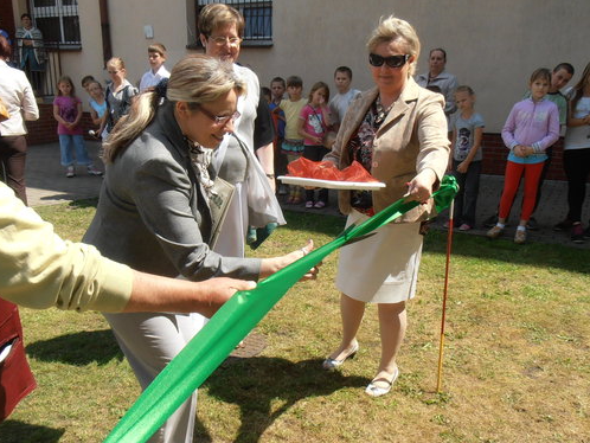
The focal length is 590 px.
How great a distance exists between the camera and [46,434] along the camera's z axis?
3.35m

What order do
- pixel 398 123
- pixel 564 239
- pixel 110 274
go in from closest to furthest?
pixel 110 274 → pixel 398 123 → pixel 564 239

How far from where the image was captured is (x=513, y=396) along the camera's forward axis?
12.5 ft

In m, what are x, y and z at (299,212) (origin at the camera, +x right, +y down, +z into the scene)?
(0.06, -0.12, 8.70)

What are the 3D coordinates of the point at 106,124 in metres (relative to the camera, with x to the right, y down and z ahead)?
(-2.75, -1.40, 8.64)

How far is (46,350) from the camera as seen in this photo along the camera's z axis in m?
4.40

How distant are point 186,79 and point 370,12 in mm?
9478

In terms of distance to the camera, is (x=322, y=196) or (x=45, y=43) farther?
(x=45, y=43)

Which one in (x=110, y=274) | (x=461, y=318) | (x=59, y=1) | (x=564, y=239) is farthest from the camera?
(x=59, y=1)

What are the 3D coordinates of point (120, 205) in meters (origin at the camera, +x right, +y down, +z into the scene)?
(-0.73, -0.07, 2.44)

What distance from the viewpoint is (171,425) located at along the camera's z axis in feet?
8.59

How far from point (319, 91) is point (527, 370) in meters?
5.82

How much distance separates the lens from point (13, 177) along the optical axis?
657 cm

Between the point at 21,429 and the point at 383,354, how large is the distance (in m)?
2.28

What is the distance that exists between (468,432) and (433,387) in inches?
19.8

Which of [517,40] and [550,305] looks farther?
[517,40]

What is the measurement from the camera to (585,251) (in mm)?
6786

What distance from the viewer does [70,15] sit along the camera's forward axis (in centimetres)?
1562

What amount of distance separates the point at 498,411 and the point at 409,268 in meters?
1.07

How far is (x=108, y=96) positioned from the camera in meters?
8.47

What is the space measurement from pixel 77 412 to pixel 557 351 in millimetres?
3437

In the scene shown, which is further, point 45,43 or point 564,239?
point 45,43

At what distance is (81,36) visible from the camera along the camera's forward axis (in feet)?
49.2
